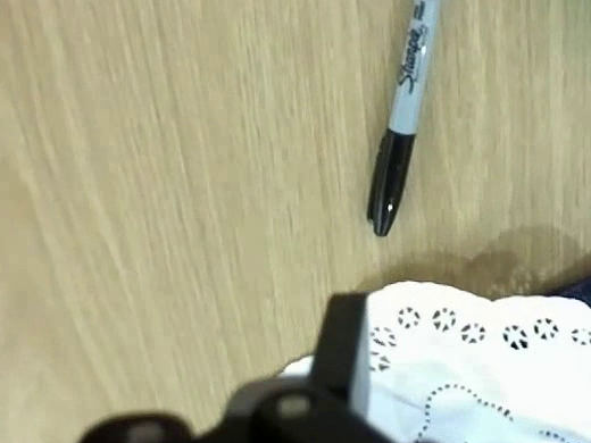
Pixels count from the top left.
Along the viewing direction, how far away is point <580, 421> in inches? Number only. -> 15.9
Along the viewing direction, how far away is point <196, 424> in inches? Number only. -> 17.3
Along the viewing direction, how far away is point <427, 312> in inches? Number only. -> 15.6
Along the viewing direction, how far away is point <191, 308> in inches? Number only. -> 16.3
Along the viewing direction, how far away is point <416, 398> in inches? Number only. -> 16.4
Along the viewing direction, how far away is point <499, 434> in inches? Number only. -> 16.4
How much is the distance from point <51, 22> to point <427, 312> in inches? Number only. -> 8.2
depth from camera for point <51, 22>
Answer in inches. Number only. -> 14.5
